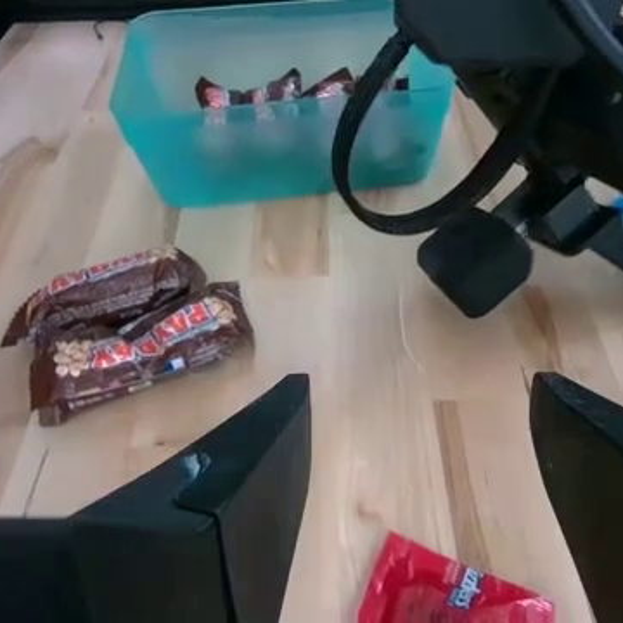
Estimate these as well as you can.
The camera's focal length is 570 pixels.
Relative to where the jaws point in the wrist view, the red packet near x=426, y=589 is 4.2 inches down.
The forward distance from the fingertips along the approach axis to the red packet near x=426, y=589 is 2.2 inches.
